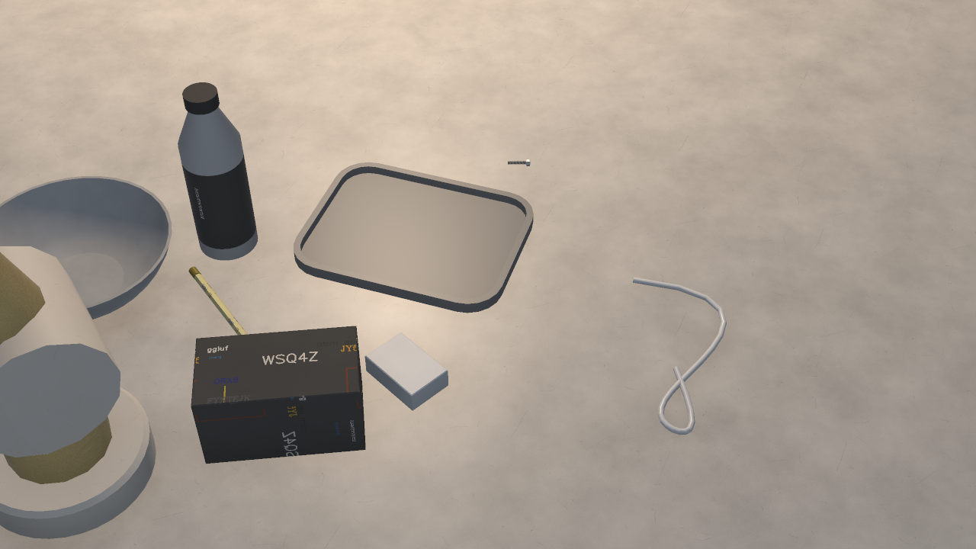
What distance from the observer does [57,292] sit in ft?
2.85

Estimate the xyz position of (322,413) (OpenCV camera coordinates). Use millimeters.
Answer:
(-131, 110, 956)

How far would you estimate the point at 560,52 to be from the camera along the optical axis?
140.6 centimetres

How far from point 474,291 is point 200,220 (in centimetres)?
26.4

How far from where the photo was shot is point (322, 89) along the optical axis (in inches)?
53.21

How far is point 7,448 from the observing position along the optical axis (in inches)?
33.53

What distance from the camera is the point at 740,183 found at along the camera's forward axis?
1.24m

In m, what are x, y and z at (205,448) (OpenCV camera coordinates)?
(-0.227, 0.140, 0.970)

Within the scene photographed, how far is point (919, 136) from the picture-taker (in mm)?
1298

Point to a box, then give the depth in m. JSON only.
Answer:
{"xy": [278, 394], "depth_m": 0.941}

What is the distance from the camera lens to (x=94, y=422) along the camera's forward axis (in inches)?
34.74

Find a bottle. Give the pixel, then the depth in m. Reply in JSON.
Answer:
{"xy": [216, 177], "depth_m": 1.083}

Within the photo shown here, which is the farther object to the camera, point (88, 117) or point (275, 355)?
point (88, 117)

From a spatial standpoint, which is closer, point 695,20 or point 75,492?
point 75,492

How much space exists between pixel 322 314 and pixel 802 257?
46.1 centimetres

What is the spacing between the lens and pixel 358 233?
1.18m

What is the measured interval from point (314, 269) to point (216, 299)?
94 mm

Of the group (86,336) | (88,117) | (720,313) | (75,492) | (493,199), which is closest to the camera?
(86,336)

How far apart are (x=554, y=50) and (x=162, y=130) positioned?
454 millimetres
